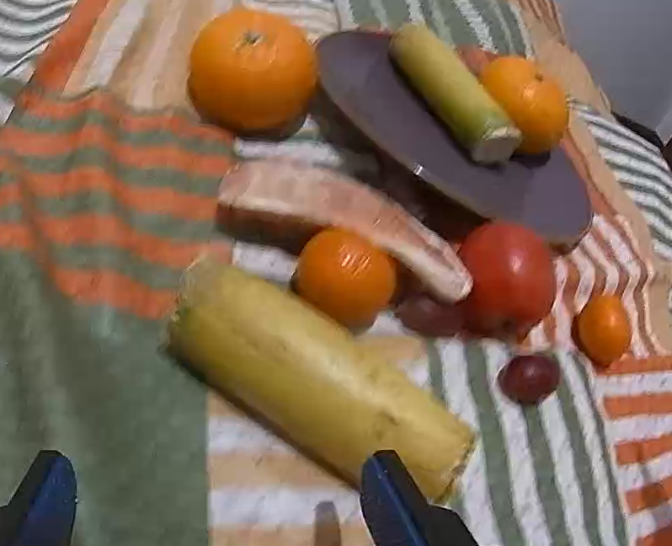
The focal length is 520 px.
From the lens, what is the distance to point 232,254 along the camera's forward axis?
0.197 metres

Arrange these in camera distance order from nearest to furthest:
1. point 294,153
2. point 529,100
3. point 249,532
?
point 249,532
point 294,153
point 529,100

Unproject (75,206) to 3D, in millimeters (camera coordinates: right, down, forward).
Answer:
(-99, -28, 181)

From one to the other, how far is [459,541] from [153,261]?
145mm

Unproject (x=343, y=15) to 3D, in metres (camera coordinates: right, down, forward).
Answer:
(0.015, -0.206, 0.382)

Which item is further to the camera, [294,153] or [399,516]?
[294,153]

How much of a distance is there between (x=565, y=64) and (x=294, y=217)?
46.1cm

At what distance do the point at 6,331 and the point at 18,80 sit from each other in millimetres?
139

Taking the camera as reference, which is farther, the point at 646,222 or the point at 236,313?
the point at 646,222

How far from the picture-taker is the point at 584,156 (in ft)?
1.197

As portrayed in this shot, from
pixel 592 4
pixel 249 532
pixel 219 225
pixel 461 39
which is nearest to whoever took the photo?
pixel 249 532

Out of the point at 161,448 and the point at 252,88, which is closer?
the point at 161,448

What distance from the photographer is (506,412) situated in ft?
0.641

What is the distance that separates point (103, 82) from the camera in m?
0.223

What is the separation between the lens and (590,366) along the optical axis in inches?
9.43

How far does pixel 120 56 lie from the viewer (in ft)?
0.784

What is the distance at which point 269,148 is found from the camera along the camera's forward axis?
0.245 meters

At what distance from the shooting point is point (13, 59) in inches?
8.62

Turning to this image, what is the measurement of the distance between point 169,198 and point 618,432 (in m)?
0.236

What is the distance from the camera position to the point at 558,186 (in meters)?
0.313

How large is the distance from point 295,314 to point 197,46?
5.81 inches

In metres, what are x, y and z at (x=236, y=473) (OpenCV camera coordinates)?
(-0.029, 0.060, 0.145)

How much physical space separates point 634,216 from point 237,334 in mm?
314
